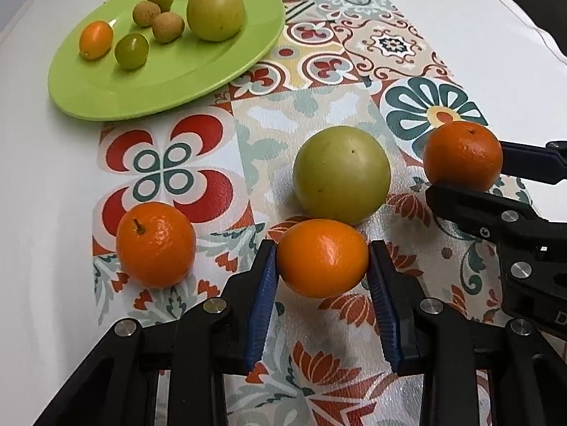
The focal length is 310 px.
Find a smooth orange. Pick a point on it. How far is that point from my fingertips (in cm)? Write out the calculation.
Where the fingertips would meet: at (322, 250), depth ≈ 13.1 cm
Smooth orange: at (322, 257), depth ≈ 10.4 cm
Forward = object depth − fingertip depth = 10.4 − 13.1 = -2.7 cm
Right of the fingertips ≈ 0.0 cm
Down from the fingertips ≈ -0.5 cm
Total distance = √(forward² + right² + down²) = √((-2.7)² + 0.0² + (-0.5)²) = 2.7 cm
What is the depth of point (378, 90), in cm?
22.2
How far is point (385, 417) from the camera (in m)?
0.111
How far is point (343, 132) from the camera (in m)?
0.143
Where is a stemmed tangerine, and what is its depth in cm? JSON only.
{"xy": [155, 244], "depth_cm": 11.3}
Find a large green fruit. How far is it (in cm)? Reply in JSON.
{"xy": [342, 174], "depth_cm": 13.4}
